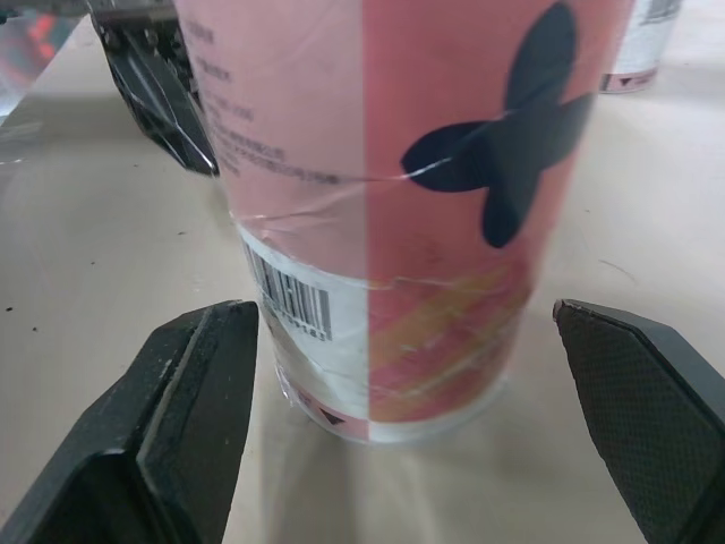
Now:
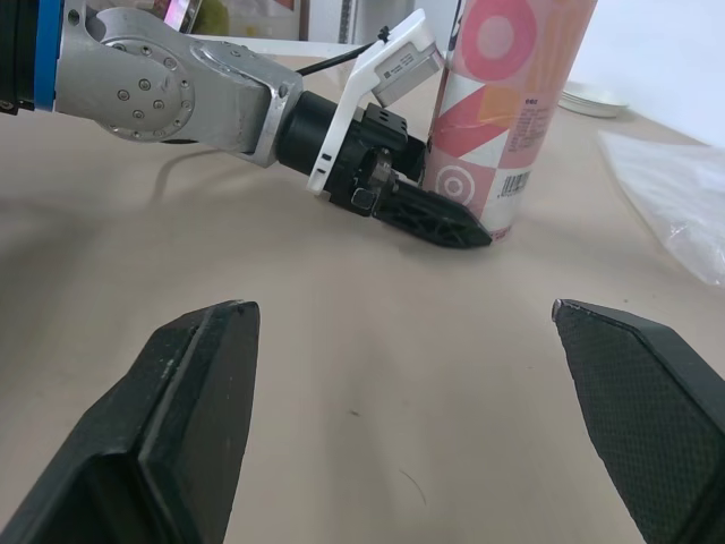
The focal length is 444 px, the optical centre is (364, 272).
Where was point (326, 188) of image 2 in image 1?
moved
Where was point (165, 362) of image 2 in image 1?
on the gripper
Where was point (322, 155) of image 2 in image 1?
moved
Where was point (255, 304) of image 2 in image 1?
on the gripper
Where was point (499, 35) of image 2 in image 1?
out of view
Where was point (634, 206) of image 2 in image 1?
out of view
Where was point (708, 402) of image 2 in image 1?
on the gripper
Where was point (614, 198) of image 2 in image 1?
out of view
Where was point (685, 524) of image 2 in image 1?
on the gripper
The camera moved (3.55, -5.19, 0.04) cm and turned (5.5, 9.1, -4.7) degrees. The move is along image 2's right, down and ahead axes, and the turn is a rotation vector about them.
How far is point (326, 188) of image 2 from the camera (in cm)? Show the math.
In image 1: it moved, so can't triangulate
Depth by eye ≈ 25.9 cm
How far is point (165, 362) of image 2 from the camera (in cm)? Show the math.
In image 1: it moves with the camera, so can't triangulate
Depth by eye ≈ 6.5 cm
